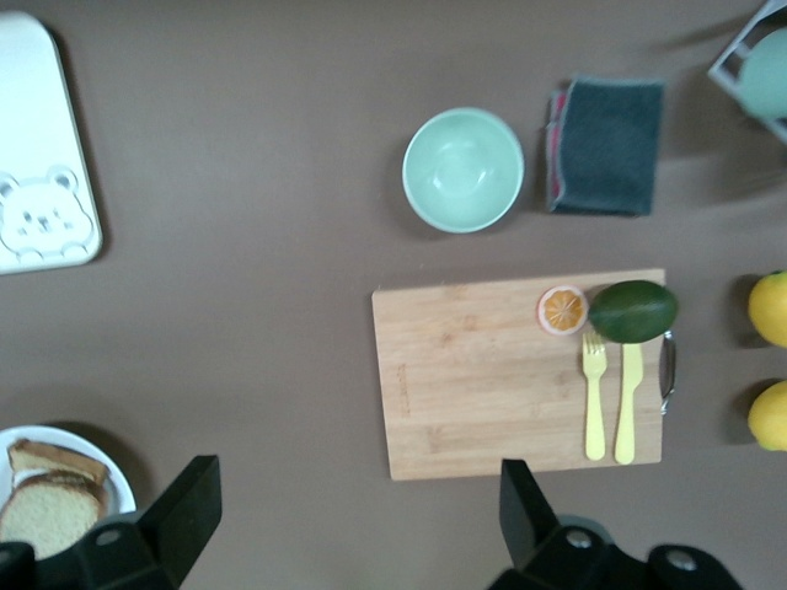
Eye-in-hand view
quick one: x, y, z of the orange slice from the camera in cm? axes x right, y down, z forward.
(18.7, 0.8, 53.2)
